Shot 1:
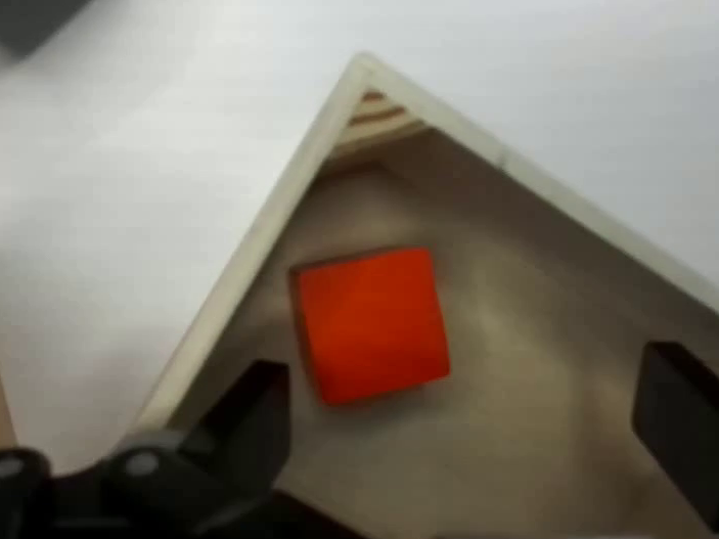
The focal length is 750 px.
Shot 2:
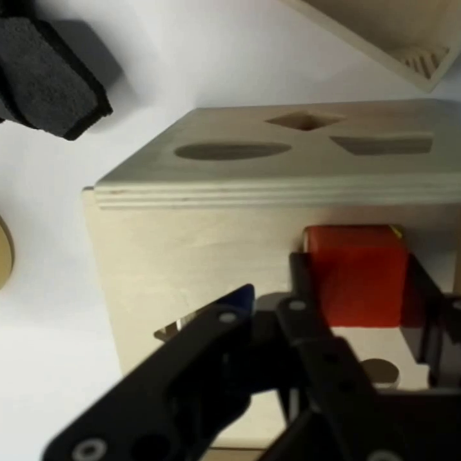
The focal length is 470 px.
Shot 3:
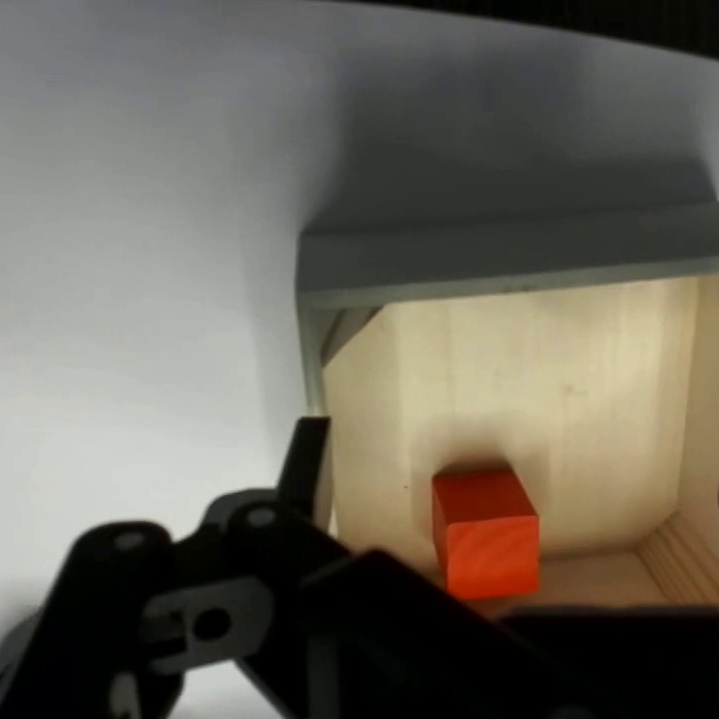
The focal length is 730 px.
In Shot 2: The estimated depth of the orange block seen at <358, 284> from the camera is 15.6 centimetres.
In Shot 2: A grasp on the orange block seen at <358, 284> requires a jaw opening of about 3.1 centimetres.
